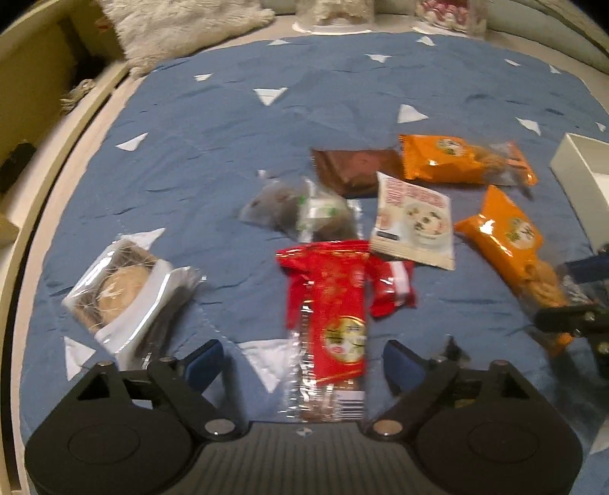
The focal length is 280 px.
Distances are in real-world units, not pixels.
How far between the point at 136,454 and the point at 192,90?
41.4 cm

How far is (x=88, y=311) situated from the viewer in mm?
149

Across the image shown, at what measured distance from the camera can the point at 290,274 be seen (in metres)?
0.18

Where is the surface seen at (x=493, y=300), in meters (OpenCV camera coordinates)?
(0.134, 0.015, 0.170)

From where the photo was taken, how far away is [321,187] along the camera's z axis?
186 mm

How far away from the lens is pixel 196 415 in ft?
0.21

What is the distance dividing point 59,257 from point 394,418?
30.2cm

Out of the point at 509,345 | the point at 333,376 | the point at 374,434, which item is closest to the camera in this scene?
the point at 374,434

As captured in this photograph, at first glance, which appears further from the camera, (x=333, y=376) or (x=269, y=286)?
(x=269, y=286)

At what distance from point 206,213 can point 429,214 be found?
0.17m

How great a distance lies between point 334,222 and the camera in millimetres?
185

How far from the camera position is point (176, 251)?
0.20 meters

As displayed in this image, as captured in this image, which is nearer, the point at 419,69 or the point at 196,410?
the point at 196,410

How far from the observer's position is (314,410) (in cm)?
12.8

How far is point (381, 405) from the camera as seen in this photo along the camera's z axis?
149mm

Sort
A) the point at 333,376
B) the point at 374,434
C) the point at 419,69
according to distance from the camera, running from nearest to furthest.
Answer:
the point at 374,434 → the point at 333,376 → the point at 419,69

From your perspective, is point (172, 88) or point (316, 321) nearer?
point (316, 321)

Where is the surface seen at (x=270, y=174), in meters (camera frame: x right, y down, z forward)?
(-0.028, -0.088, 0.229)

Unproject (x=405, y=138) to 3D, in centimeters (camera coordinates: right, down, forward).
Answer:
(9.3, -12.9, 22.9)

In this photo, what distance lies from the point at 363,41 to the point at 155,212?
425mm

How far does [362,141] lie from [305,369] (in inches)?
8.35

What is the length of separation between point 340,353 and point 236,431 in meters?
0.09

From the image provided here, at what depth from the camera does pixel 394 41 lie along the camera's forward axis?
33.7cm
